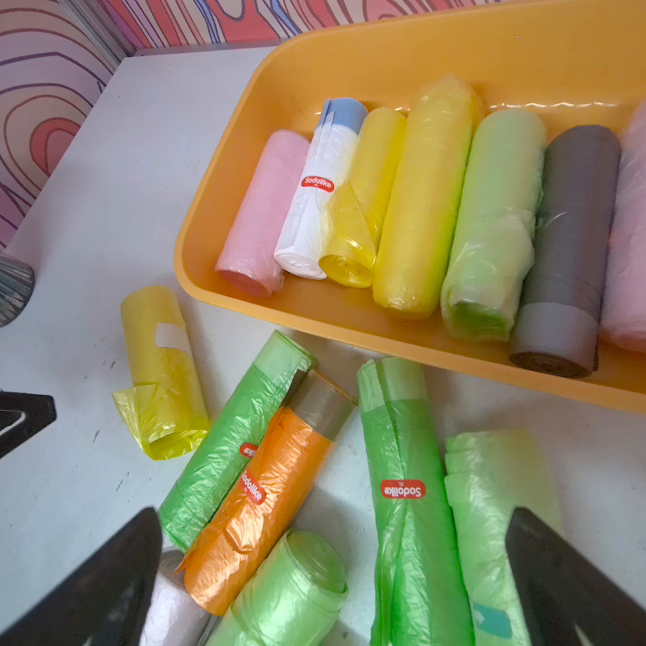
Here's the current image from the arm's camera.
**In the real world, how long is the pale green roll at (491, 252)?**
Approximately 15.3 cm.

